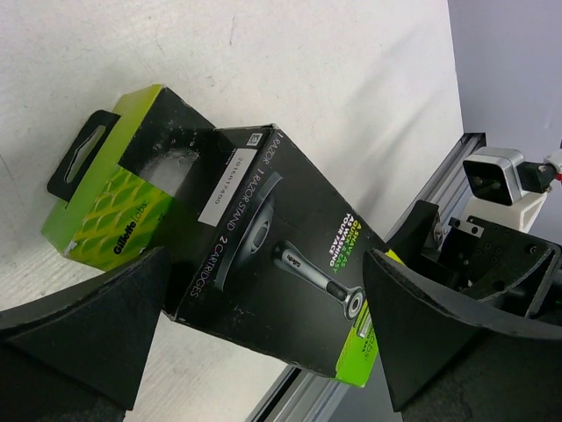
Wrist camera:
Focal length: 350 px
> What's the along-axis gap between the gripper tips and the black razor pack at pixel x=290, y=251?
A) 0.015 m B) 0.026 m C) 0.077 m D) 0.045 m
A
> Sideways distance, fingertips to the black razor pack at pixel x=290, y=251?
0.010 m to the right
